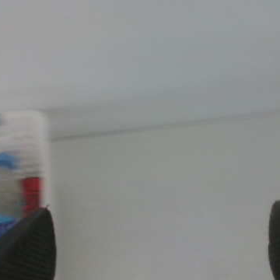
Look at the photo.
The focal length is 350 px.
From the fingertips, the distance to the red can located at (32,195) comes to 0.44 meters.
